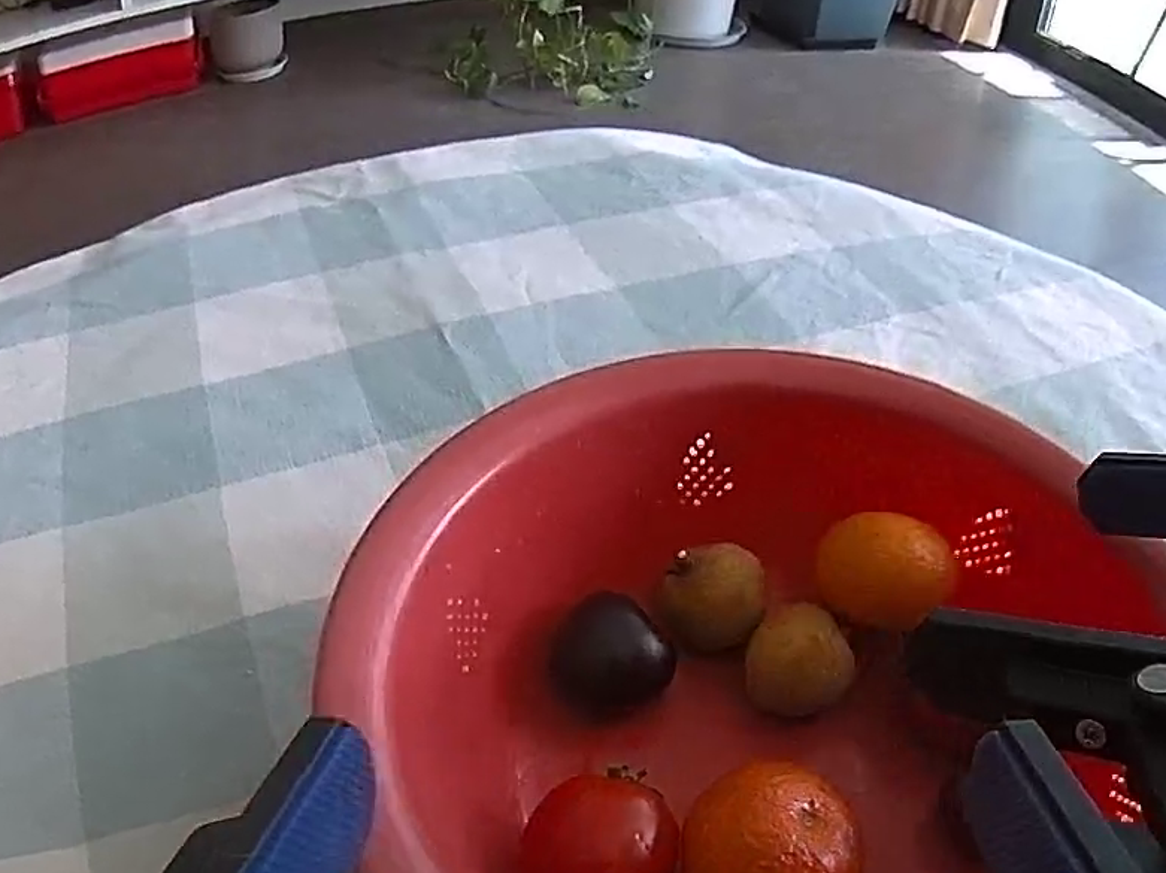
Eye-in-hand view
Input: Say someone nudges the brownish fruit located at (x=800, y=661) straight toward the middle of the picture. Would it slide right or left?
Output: Left.
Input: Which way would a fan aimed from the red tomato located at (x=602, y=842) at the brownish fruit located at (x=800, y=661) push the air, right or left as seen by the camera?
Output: Right.
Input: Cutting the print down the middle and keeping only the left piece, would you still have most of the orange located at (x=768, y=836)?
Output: No.
